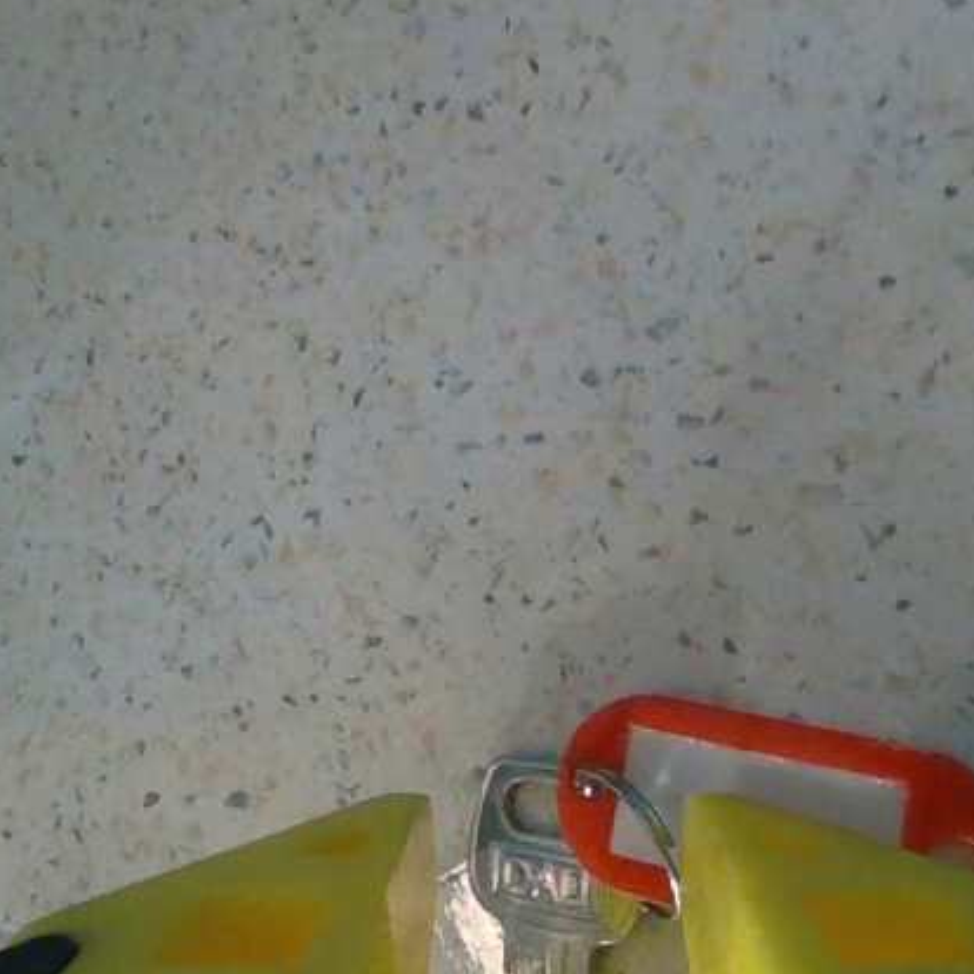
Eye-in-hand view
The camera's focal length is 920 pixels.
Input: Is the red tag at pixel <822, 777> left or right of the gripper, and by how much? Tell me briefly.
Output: Looks like 0.028 meters right.
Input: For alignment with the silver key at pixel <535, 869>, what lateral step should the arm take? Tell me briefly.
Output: Best guess: 0.002 meters left.
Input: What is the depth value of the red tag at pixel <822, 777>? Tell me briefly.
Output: About 0.097 meters from the camera.
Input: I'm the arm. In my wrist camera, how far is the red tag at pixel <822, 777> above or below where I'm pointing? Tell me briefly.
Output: Offset is 0.002 meters up.
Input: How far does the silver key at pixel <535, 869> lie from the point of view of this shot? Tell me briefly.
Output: Around 0.111 meters.
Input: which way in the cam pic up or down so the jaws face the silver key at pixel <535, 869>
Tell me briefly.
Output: Down, in the image.
